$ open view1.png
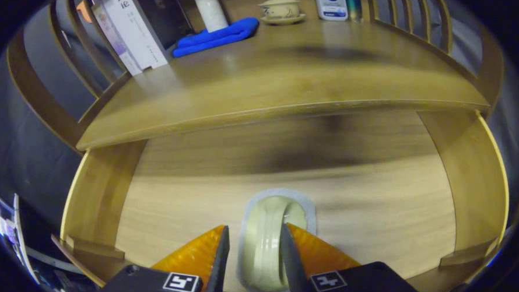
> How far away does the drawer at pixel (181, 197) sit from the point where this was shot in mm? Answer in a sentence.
The drawer at pixel (181, 197) sits 223 mm from the camera.
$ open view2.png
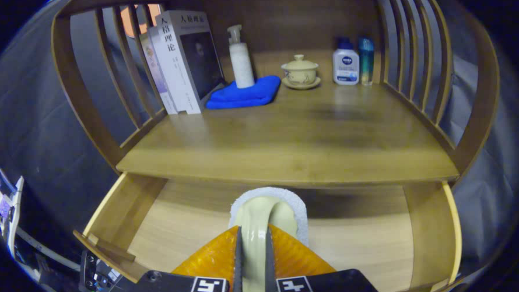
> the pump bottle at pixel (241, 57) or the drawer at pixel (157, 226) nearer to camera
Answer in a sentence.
Depth-wise, of the pump bottle at pixel (241, 57) and the drawer at pixel (157, 226), the nearer is the drawer.
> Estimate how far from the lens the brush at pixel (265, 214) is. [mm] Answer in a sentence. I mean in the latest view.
In camera coordinates, the brush at pixel (265, 214) has a depth of 133 mm.
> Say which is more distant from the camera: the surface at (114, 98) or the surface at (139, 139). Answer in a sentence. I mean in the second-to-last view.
When the surface at (114, 98) and the surface at (139, 139) are compared by camera distance, the farther is the surface at (114, 98).
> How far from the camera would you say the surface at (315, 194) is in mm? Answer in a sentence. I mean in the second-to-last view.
The distance from the camera to the surface at (315, 194) is 190 mm.
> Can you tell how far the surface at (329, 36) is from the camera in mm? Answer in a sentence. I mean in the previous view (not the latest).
The surface at (329, 36) has a depth from the camera of 211 mm.
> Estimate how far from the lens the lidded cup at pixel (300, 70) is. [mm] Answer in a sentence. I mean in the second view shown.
The camera sees the lidded cup at pixel (300, 70) at a depth of 354 mm.
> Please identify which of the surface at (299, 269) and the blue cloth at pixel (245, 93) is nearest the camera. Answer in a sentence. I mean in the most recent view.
Of the surface at (299, 269) and the blue cloth at pixel (245, 93), nearest the camera position is the surface at (299, 269).
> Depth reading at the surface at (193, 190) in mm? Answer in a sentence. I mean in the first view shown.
The surface at (193, 190) has a depth from the camera of 226 mm.
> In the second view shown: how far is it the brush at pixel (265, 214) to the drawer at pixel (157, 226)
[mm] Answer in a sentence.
Measured point to point, the brush at pixel (265, 214) and the drawer at pixel (157, 226) are 264 mm apart.
